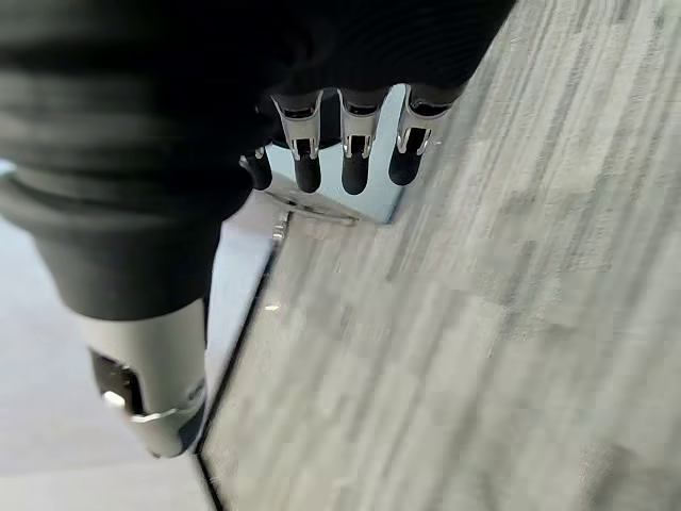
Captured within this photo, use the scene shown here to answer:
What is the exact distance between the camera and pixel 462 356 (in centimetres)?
68.8

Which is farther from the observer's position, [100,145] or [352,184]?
[352,184]

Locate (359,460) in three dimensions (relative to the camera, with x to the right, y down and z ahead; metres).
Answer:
(0.086, 0.470, 0.840)

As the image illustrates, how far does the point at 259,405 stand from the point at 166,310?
47.52 inches

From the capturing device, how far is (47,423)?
100.7cm

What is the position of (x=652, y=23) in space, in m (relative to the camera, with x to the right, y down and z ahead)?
(0.553, -0.417, 0.546)

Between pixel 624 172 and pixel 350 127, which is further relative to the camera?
pixel 624 172

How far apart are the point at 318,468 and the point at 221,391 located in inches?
21.69

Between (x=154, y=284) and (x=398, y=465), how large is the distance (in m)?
0.829

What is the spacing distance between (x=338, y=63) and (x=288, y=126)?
0.066 m

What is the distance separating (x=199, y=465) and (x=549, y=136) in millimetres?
1529

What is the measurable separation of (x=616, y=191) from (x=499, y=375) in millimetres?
366

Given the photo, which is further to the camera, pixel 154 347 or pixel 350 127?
pixel 350 127

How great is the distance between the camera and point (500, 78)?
739 millimetres

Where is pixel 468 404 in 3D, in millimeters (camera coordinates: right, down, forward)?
(282, 258, 659)

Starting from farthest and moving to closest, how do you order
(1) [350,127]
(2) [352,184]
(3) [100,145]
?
1. (2) [352,184]
2. (1) [350,127]
3. (3) [100,145]

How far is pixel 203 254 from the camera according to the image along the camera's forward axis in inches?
2.99

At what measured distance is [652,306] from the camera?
19.25 inches

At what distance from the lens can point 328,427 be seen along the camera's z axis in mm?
938

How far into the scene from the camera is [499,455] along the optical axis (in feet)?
1.975

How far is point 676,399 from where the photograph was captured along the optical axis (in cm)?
45.1

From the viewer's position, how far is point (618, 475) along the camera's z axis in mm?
481

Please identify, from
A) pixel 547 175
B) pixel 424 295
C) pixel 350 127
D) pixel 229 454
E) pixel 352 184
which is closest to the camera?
pixel 350 127
